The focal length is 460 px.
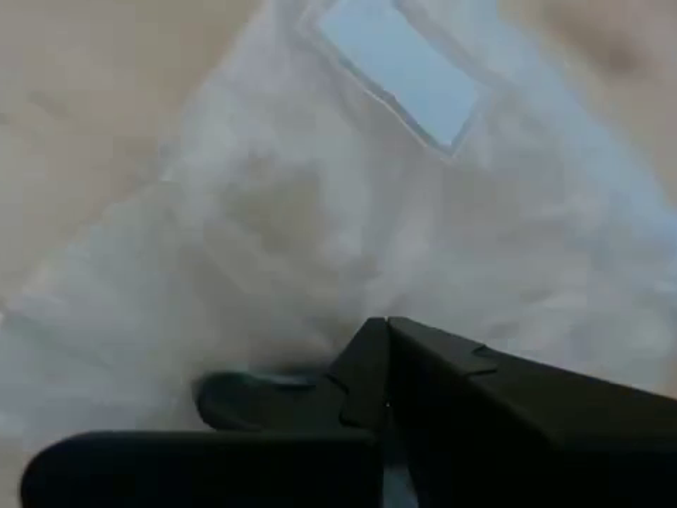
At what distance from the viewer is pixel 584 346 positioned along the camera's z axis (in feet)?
0.492

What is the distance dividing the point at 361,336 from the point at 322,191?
0.046 metres

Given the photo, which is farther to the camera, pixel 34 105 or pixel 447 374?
pixel 34 105

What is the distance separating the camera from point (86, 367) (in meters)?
0.105

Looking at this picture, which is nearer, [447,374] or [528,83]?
[447,374]

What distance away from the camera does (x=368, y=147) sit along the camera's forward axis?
127 mm

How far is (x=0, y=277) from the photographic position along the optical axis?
0.331 ft

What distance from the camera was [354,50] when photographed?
126 millimetres

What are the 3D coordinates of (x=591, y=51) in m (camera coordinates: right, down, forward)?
(0.089, -0.071, 0.159)

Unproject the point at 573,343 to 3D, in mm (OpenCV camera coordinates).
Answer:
(77, 29, 148)

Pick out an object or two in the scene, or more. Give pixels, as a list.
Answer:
- clear bag [353, 242]

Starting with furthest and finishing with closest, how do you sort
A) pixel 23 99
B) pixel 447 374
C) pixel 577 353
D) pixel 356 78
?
pixel 577 353
pixel 356 78
pixel 23 99
pixel 447 374

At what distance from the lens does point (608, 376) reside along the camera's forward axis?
15.5 cm

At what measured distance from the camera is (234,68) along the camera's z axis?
11.7cm

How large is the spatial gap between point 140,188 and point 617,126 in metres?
0.161

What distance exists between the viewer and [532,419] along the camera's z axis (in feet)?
0.159

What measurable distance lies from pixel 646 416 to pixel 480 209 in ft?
0.319

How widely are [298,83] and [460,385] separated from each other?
0.294 feet
